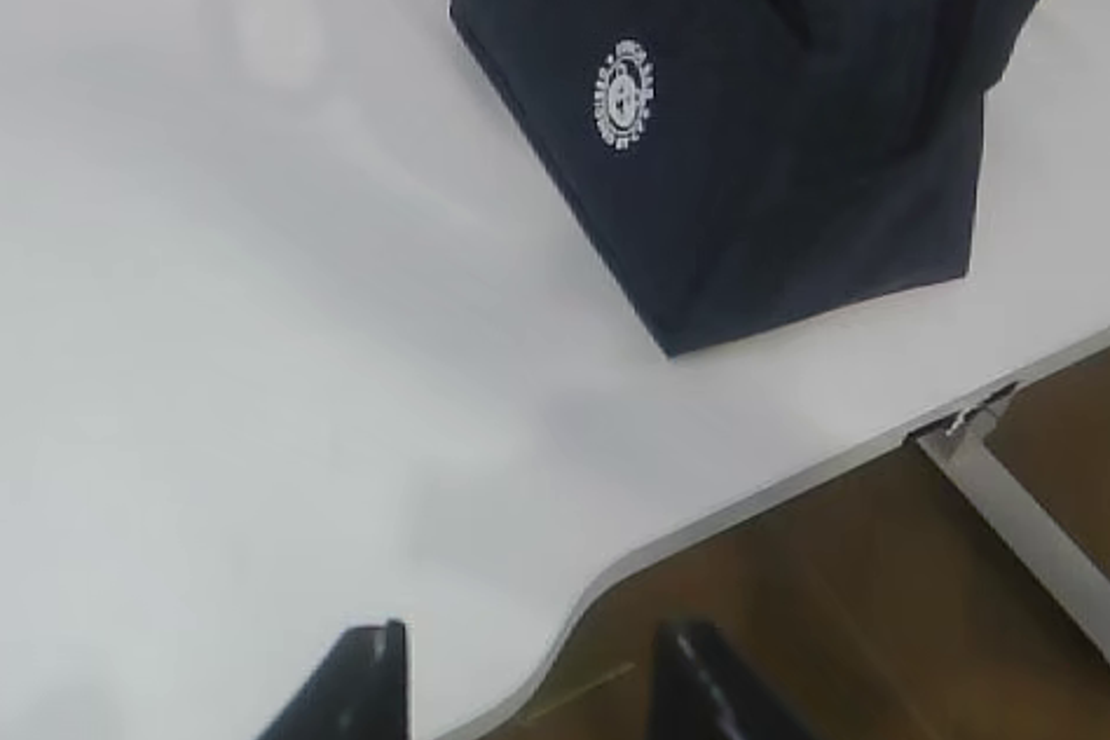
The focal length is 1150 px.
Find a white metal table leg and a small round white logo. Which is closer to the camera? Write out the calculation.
White metal table leg: at (1057, 560), depth ≈ 118.0 cm
Small round white logo: at (626, 99), depth ≈ 39.2 cm
Comparison: 39.2 < 118.0
Closer: small round white logo
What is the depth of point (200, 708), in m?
0.34
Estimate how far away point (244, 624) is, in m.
0.36
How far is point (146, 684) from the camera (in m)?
0.34
